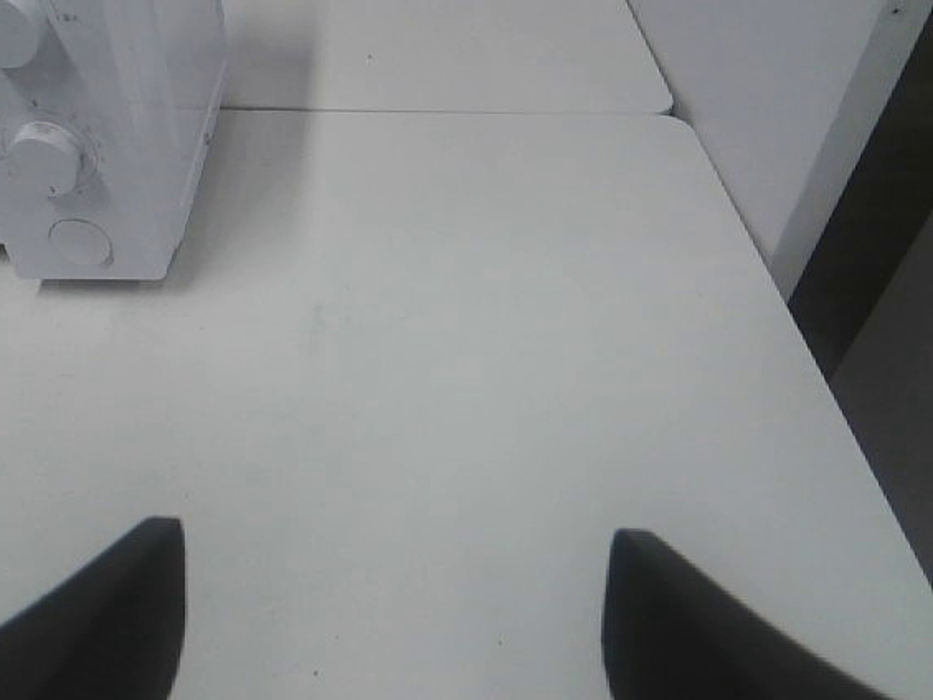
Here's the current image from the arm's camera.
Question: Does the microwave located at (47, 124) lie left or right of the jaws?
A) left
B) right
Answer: A) left

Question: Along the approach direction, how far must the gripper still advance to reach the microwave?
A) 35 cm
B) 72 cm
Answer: A) 35 cm

